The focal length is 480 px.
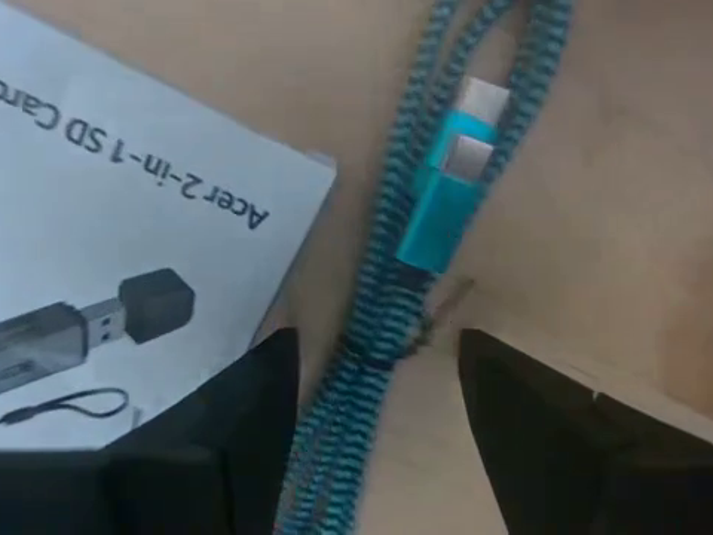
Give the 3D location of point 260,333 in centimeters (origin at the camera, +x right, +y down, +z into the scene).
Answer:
(-2.1, 1.4, 10.3)

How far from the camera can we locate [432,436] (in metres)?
0.12

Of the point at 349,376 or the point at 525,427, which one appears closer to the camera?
the point at 525,427

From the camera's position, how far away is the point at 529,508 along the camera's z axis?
7.6cm

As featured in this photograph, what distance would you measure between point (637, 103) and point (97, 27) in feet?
0.34

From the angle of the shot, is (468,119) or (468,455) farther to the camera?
(468,455)

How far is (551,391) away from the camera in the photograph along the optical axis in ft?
0.24

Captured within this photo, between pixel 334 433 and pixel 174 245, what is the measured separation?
0.06 m

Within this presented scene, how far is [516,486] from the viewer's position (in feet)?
0.26

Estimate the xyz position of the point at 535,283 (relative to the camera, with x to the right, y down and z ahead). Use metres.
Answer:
(0.039, 0.003, 0.107)

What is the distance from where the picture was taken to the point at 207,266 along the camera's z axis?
9.7 cm

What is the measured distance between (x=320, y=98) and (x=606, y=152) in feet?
0.19

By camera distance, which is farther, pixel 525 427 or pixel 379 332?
pixel 379 332

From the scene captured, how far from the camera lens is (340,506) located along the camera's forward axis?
11.6cm

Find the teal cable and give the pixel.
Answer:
[428, 223]

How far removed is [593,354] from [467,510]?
0.05 meters

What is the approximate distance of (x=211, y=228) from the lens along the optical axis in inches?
3.75

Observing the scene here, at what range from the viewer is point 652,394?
11.8 centimetres
